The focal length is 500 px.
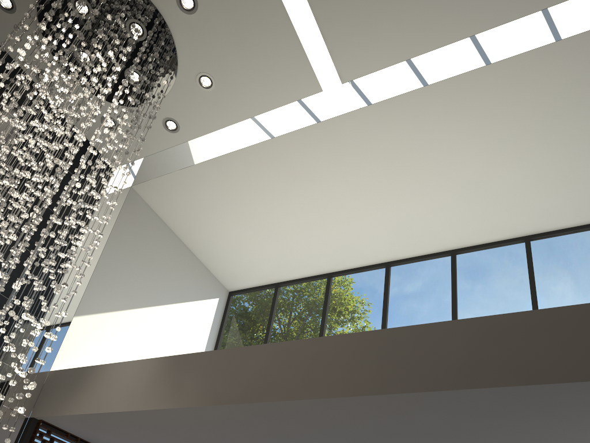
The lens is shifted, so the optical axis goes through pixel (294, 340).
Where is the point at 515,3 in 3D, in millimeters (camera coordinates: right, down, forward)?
(1751, -2670, 3938)

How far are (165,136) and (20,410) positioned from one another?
3657 millimetres

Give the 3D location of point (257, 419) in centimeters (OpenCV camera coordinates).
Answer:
(-29, 61, 387)

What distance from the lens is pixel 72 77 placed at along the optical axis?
12.2ft

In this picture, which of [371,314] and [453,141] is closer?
[453,141]

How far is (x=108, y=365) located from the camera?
4.59 meters

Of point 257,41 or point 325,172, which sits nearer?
point 257,41

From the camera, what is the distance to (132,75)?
4.77 meters

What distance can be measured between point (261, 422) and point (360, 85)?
3283 mm

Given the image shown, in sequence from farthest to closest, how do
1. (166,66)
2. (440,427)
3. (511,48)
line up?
(166,66), (511,48), (440,427)

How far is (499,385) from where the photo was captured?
2853mm

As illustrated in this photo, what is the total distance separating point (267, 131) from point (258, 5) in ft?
4.06

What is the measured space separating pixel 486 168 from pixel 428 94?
109cm

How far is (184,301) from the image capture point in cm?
697

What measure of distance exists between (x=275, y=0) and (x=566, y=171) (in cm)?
334

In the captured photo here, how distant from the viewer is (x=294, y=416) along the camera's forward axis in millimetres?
3707

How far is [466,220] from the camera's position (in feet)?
19.5

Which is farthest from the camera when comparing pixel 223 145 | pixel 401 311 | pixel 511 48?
pixel 401 311

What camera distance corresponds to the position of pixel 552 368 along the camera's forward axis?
2.76 m

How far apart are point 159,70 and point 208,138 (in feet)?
2.86

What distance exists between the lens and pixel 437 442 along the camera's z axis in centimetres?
372

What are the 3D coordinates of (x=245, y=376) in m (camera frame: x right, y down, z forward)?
(-0.37, 0.27, 3.76)

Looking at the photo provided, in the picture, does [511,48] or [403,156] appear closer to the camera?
[511,48]
